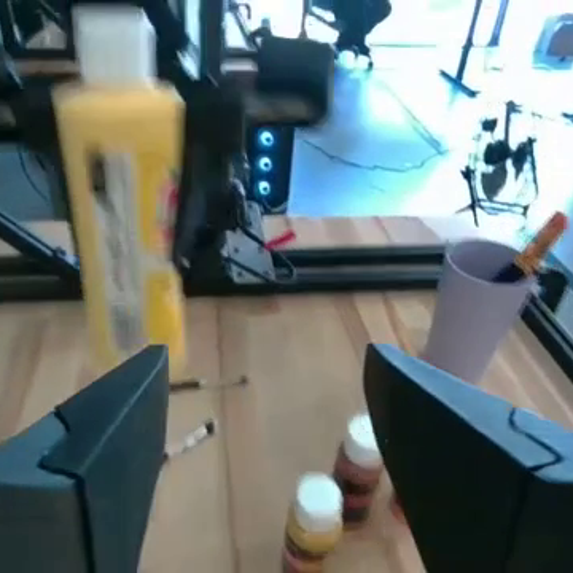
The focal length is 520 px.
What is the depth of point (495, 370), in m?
0.524
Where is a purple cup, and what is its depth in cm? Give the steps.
Location: (478, 307)
Edge pixels: (437, 289), (512, 326)
Size in pixels = sqrt((512 - 437)^2 + (326 - 289)^2) = 84 px
True size ≈ 7.0 cm
Depth = focal length * true size / size in pixels = 520 * 7.0 / 84 = 43.3 cm
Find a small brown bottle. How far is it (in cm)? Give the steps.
Location: (357, 462)
Edge pixels: (334, 465), (379, 476)
Size in pixels = sqrt((379 - 334)^2 + (476 - 465)^2) = 46 px
True size ≈ 3.0 cm
Depth = focal length * true size / size in pixels = 520 * 3.0 / 46 = 33.9 cm
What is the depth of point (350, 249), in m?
0.672
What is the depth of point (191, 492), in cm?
41.2
